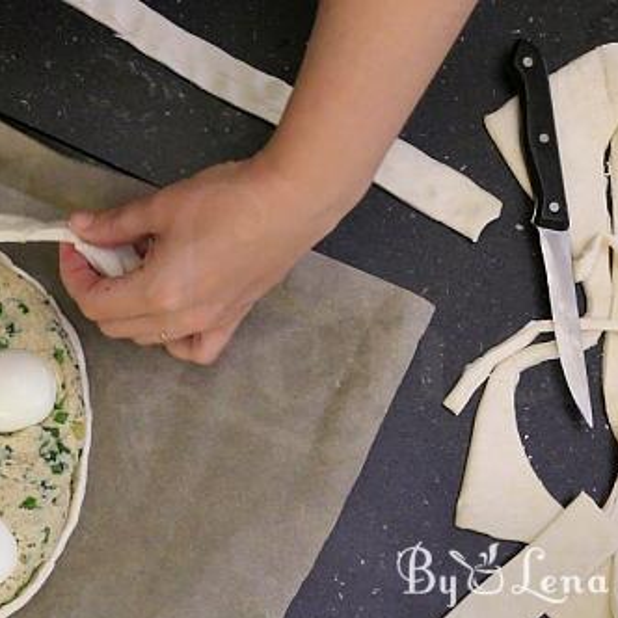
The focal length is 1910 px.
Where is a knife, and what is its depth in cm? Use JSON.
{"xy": [553, 214], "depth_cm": 102.1}
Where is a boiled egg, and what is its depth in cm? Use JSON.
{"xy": [6, 391], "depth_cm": 94.7}
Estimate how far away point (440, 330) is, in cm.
102.7
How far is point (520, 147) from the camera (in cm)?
103.7
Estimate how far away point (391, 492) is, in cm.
101.3
